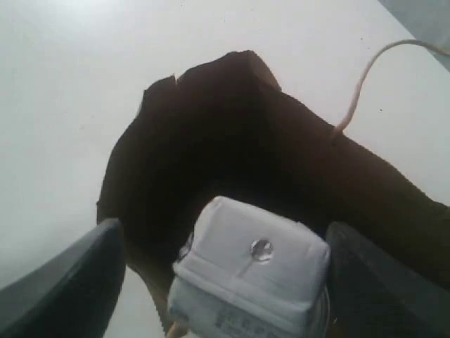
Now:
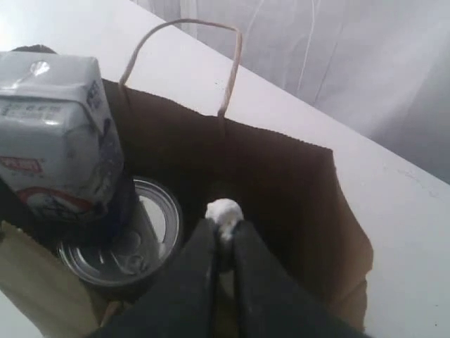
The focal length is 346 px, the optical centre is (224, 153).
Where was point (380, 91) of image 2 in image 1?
out of view
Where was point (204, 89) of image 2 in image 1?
[350, 43]
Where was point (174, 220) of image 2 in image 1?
hidden
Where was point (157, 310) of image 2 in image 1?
on the gripper
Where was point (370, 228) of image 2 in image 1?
out of view
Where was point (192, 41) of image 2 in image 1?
out of view
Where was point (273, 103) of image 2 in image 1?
[430, 78]
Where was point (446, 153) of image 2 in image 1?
out of view
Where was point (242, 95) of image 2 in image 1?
[394, 60]
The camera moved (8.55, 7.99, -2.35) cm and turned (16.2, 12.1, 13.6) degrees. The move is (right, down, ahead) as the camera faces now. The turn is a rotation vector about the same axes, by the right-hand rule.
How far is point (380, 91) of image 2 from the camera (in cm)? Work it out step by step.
In image 1: out of view, so can't triangulate
Depth ~ 59.8 cm
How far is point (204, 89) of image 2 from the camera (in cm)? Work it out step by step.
In image 1: (350, 43)
Lens distortion: small
With the camera's turn undone = (350, 43) rotated by (-16.2, -12.1, -13.6) degrees = (253, 131)
Shift in x = 253 - 204 = 49 px
Pixels from centre = 253 - 224 = 29 px
Depth = (focal length * move right - pixels from centre * move ahead) / shift = (346 * 8.55 - 29 * (-2.35)) / 49 = (2958.3 - (-68.15)) / 49 = 3026.45 / 49 = 61.8 cm
